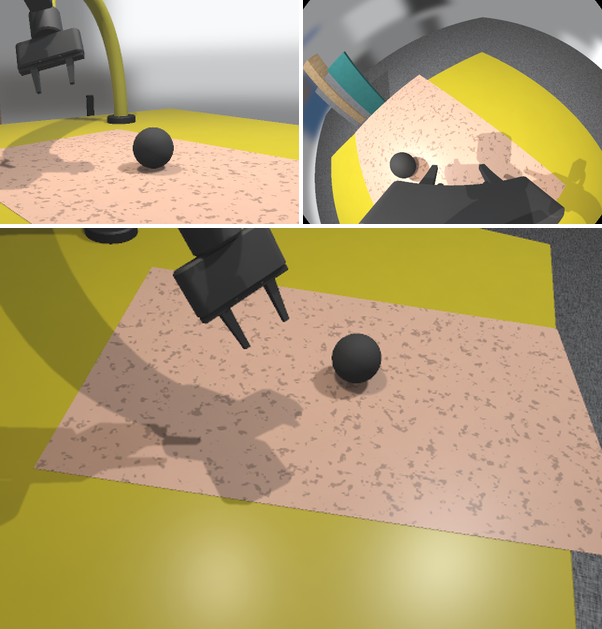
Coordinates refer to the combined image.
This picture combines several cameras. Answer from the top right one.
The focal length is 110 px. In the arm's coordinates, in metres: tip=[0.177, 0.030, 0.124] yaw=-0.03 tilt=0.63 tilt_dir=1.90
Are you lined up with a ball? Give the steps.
Ball: at (403, 165)
Going straight down, the gripper lands at: (468, 173)
Gap right in the image ~ -0.134 m
Gap up in the image ~ 0.008 m
Image right, in the arm's axes = (cos(yaw), sin(yaw)) = (cos(-0.03), sin(-0.03)) = (1.000, -0.030)
Image up, in the arm's axes = (-sin(yaw), cos(yaw)) = (0.030, 1.000)
Move = gap right * image right + gap up * image up = -0.134 * (1.000, -0.030) + 0.008 * (0.030, 1.000) = (-0.134, 0.012) m
Target = tip + move = (0.177, 0.030) + (-0.134, 0.012) = (0.043, 0.042) m
Distance to move = sqrt((-0.134)**2 + 0.012**2) = 0.135 m
Lined up (within 0.02 m)? 0.135 >= 0.02, so no
